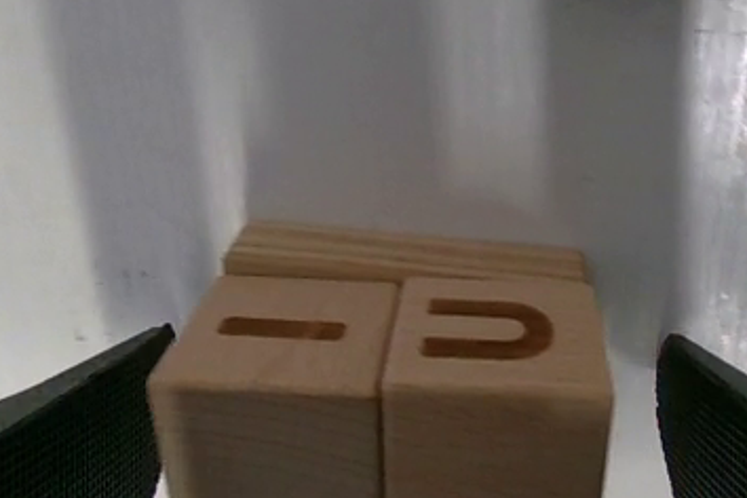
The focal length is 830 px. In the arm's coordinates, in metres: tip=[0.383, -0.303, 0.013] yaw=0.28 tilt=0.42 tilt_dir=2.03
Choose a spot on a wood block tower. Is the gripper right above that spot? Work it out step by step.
Wood block tower: pixel (389, 412)
Where the gripper would land: (413, 346)
Gap right in the image ≈ 0.002 m
Gap up in the image ≈ 0.016 m (as if seen from straight overhead; perspective puts the point's pixel below the landing spot)
Image right, in the arm's axes = (cos(yaw), sin(yaw)) = (cos(0.28), sin(0.28)) = (0.961, 0.276)
Image up, in the arm's axes = (-sin(yaw), cos(yaw)) = (-0.276, 0.961)
Move = gap right × image right + gap up × image up = 0.002 × (0.961, 0.276) + 0.016 × (-0.276, 0.961) = (-0.002, 0.016) m
Goal = tip + move = (0.383, -0.303) + (-0.002, 0.016) = (0.381, -0.287) m
Length of the move = √((-0.002)² + 0.016²) = 0.016 m
Lined up (within 0.02 m)? 0.016 < 0.02, so yes
